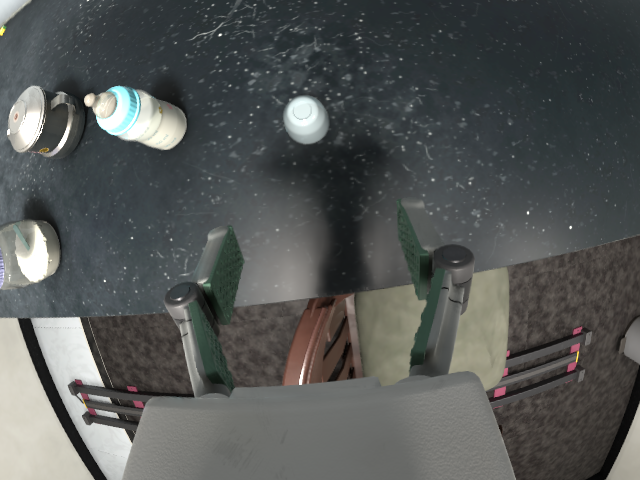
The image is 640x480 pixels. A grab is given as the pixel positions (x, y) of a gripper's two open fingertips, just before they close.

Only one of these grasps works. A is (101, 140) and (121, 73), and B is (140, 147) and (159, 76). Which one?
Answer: A

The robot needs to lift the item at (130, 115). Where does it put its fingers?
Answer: [[96, 136], [130, 80]]

